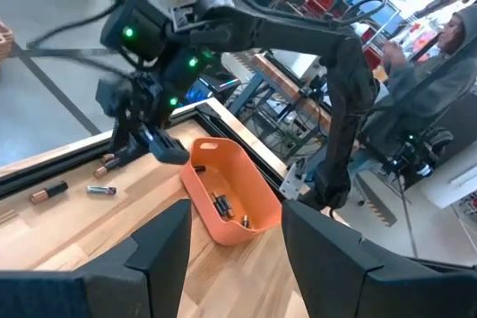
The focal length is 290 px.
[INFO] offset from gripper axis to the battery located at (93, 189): left: 19 centimeters, down: 13 centimeters
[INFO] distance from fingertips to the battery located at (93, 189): 37 centimeters
